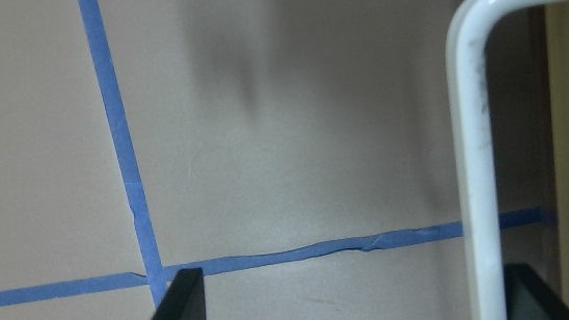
Viewed through the wrist-mounted camera, the white handle located at (473, 163) is displaced vertically from the gripper's boresight by five centimetres up.
The arm's lateral step to align the jaws with the white handle located at (473, 163) is three centimetres to the right.
The white handle located at (473, 163) appears at a camera distance of twelve centimetres.
